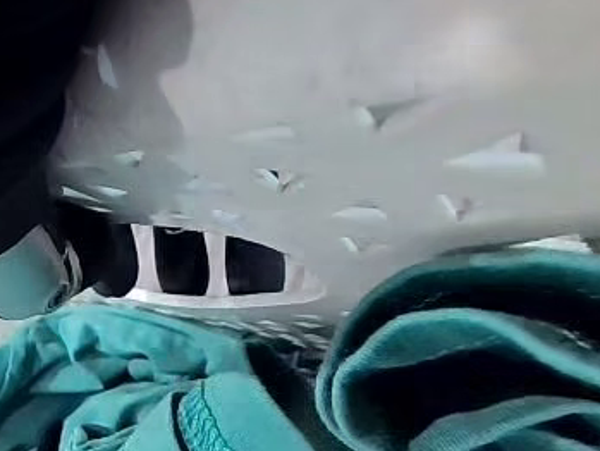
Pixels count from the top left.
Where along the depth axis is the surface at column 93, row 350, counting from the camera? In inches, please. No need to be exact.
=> roughly 6 inches
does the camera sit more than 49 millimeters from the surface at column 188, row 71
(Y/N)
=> Y
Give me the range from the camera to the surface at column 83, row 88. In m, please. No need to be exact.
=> roughly 0.07 meters
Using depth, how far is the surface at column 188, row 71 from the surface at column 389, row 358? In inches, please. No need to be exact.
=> roughly 2 inches
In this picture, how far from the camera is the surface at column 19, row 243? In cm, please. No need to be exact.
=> roughly 9 centimeters
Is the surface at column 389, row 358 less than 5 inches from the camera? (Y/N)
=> Y
